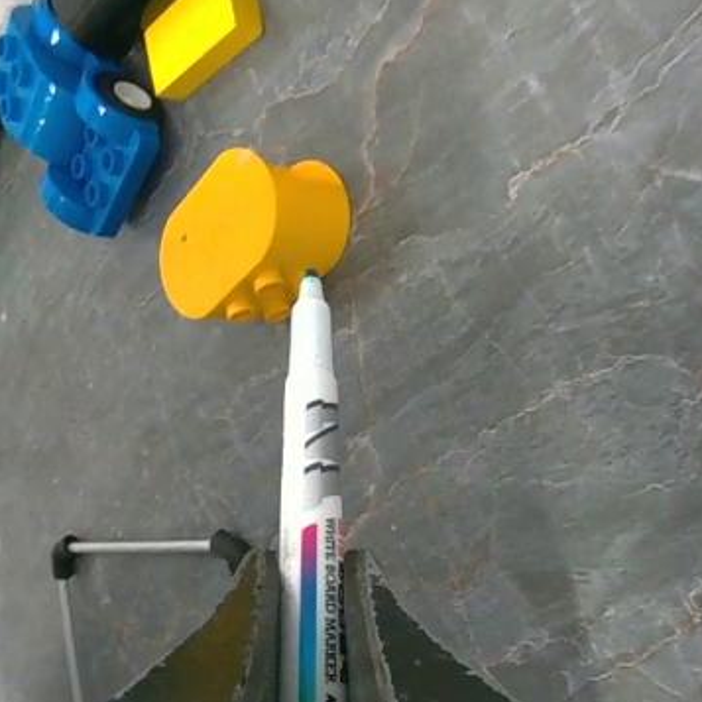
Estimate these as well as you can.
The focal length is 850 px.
If an object at the centre and the blue toy brick at pixel 83,101 were listed from right to left, would the blue toy brick at pixel 83,101 be listed after or before the centre object?
=> After.
If the picture were flipped upside down, would the yellow plastic block at pixel 252,233 be below the blue toy brick at pixel 83,101?
=> No.
If the gripper drifted off the blue toy brick at pixel 83,101 and ended up over the yellow plastic block at pixel 252,233, which way did it drift, left or right?
=> Right.
